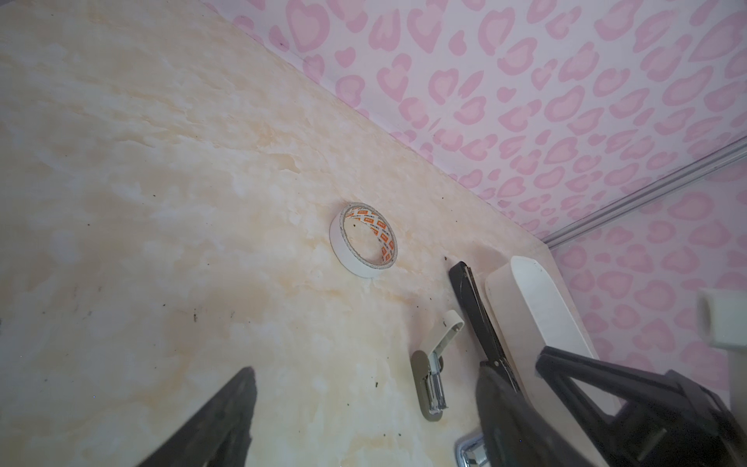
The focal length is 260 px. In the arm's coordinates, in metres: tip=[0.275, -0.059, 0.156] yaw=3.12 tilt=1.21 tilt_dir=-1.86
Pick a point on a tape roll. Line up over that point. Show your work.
Tape roll: at (364, 242)
Spot straight below the gripper: (242, 418)
Error right in the picture ≈ 0.110 m
Error up in the picture ≈ 0.190 m
Picture right, in the arm's axes = (cos(yaw), sin(yaw)) = (cos(3.12), sin(3.12)) = (-1.000, 0.022)
Picture up, in the arm's axes = (-sin(yaw), cos(yaw)) = (-0.022, -1.000)
Move = error right × picture right + error up × picture up = 0.110 × (-1.000, 0.022) + 0.190 × (-0.022, -1.000) = (-0.114, -0.188) m
Target = tip + move = (0.275, -0.059) + (-0.114, -0.188) = (0.161, -0.247) m
Length of the move = √((-0.114)² + (-0.188)²) = 0.220 m
Lined up to begin with (within 0.02 m)? 0.220 ≥ 0.02, so no
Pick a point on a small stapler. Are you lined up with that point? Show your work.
Small stapler: at (430, 380)
Spot straight below the gripper: (242, 418)
Error right in the picture ≈ 0.185 m
Error up in the picture ≈ 0.037 m
Picture right, in the arm's axes = (cos(yaw), sin(yaw)) = (cos(3.12), sin(3.12)) = (-1.000, 0.022)
Picture up, in the arm's axes = (-sin(yaw), cos(yaw)) = (-0.022, -1.000)
Move = error right × picture right + error up × picture up = 0.185 × (-1.000, 0.022) + 0.037 × (-0.022, -1.000) = (-0.186, -0.033) m
Target = tip + move = (0.275, -0.059) + (-0.186, -0.033) = (0.089, -0.092) m
Length of the move = √((-0.186)² + (-0.033)²) = 0.189 m
Lined up (within 0.02 m)? 0.189 ≥ 0.02, so no
